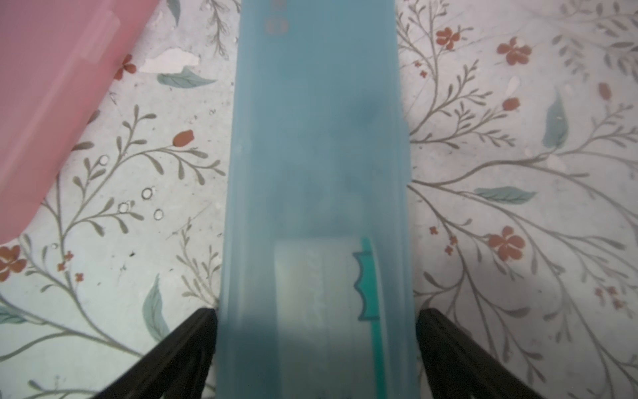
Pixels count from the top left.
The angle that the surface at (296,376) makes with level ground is 1 deg.
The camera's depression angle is 80 deg.
